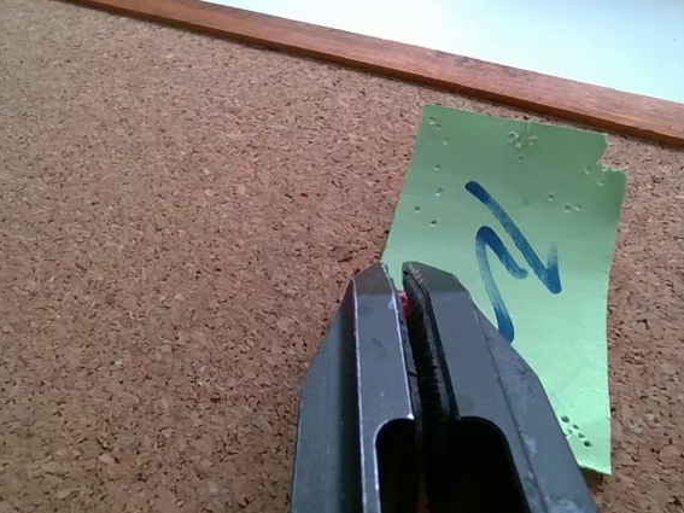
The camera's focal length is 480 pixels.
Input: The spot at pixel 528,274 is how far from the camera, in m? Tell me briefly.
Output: Around 0.107 m.
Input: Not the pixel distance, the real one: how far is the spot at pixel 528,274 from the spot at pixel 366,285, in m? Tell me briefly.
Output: Close to 0.041 m.
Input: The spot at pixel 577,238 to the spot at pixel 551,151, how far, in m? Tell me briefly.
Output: Close to 0.024 m.
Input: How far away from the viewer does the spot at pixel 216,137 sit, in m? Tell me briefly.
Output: The camera is 0.145 m from the spot at pixel 216,137.
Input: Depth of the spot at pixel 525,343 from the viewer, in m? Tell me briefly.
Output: Somewhere near 0.098 m.
